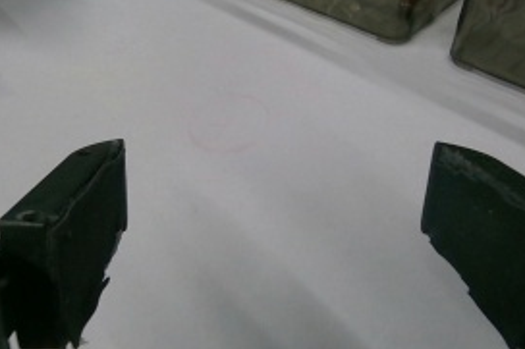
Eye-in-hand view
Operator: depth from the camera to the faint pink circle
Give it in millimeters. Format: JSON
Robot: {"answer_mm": 202}
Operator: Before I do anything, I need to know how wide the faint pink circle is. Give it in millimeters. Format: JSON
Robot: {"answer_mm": 38}
